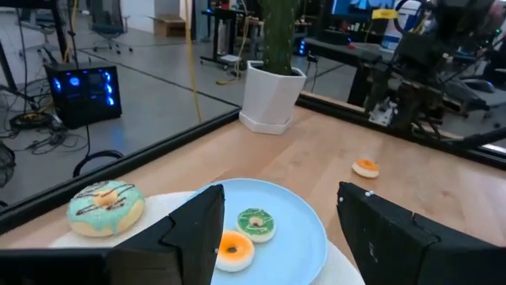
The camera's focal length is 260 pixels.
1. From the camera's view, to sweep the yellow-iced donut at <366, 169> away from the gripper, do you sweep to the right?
Yes
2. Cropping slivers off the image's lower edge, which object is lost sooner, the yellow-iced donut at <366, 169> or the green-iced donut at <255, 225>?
The green-iced donut
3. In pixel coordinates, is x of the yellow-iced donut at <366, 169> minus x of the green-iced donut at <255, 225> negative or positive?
Positive
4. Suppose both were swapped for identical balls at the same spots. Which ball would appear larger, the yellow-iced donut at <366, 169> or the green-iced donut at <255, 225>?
The green-iced donut
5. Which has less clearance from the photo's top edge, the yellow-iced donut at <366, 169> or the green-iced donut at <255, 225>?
The yellow-iced donut
